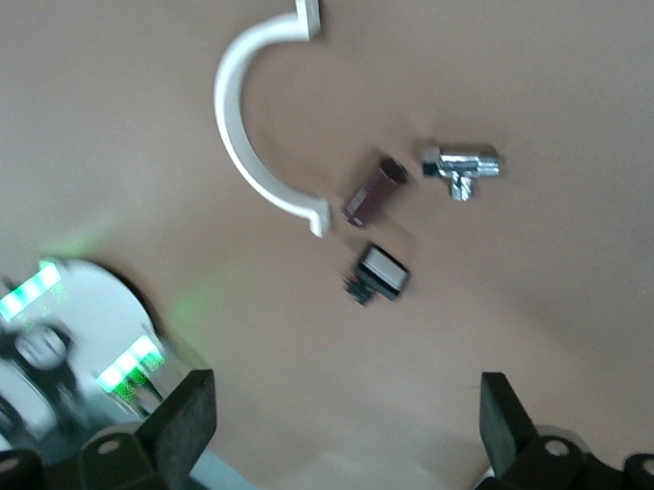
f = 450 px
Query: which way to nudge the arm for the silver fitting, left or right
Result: right
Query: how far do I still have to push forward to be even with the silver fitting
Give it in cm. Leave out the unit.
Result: 19
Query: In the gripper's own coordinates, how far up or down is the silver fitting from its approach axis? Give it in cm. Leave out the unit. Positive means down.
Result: -9
